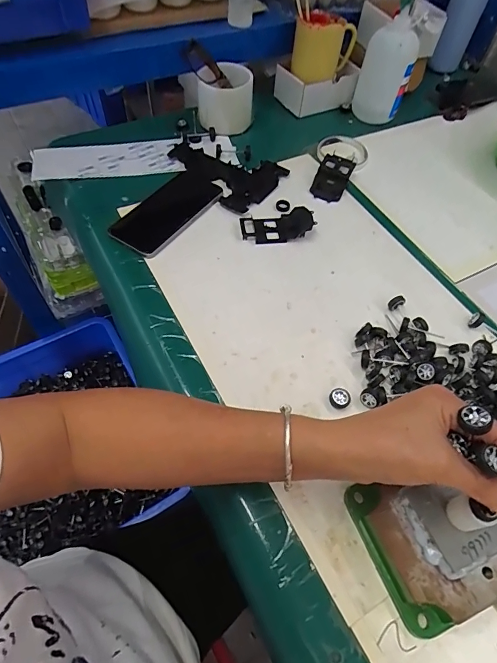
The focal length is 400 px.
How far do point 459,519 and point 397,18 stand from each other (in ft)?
2.225

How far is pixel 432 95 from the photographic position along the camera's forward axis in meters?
0.800

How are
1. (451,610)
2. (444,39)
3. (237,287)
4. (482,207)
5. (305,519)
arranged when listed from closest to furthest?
(451,610), (305,519), (237,287), (482,207), (444,39)

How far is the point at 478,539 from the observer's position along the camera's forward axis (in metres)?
0.308

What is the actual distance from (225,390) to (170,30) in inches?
21.43

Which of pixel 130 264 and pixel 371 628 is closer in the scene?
pixel 371 628

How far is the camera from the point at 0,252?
2.461 ft

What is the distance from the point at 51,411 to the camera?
293mm

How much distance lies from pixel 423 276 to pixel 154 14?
21.47 inches

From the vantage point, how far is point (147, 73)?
0.637m

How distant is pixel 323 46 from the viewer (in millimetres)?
640

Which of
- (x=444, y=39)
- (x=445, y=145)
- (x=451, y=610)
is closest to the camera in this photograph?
(x=451, y=610)

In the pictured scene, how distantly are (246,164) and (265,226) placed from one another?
135 mm

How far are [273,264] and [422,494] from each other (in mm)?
302

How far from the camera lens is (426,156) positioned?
650mm

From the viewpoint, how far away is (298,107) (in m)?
0.670

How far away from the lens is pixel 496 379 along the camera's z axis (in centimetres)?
42.1

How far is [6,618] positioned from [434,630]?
11.56 inches

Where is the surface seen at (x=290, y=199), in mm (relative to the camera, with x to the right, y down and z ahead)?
(60, -186, 562)

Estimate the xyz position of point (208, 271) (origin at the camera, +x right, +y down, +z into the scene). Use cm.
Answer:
(-5.0, -7.3, 49.1)

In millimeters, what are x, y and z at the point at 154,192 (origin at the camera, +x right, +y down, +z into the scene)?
(-129, -191, 547)

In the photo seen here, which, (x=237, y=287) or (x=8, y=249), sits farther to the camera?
(x=8, y=249)
